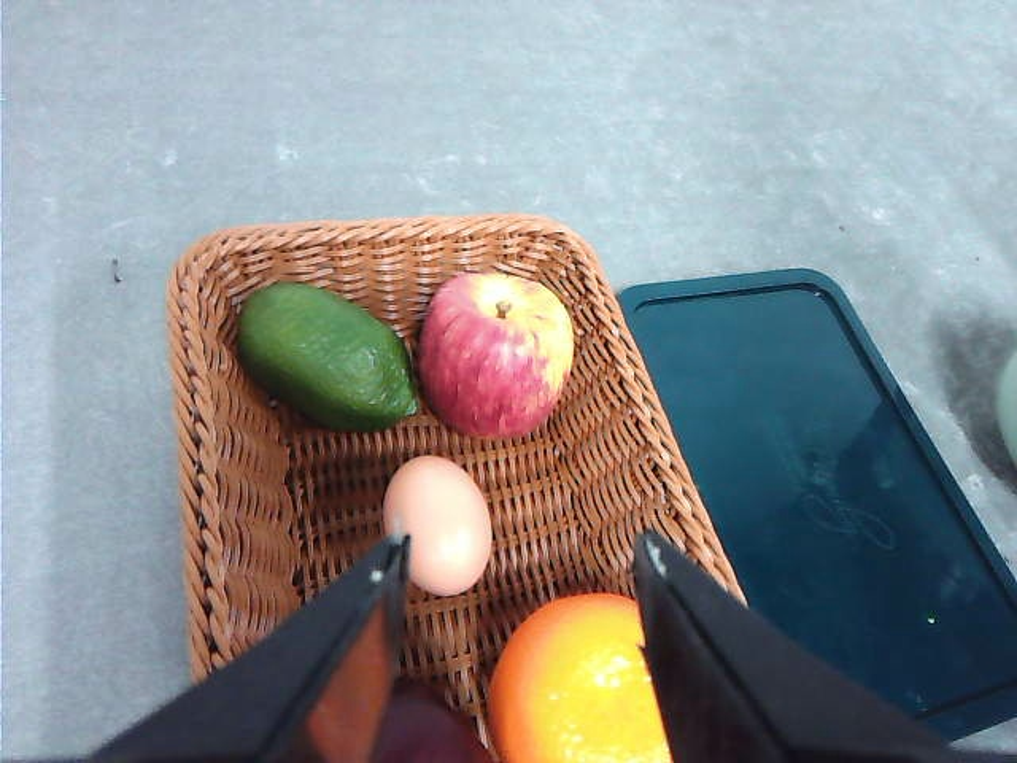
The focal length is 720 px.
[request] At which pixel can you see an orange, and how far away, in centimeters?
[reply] (580, 684), 24.7 cm
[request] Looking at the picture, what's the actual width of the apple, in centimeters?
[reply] 6.8 cm
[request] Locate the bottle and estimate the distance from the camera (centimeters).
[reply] Can't see any bottle
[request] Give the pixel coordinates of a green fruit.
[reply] (326, 358)
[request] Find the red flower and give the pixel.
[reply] No red flower in this image
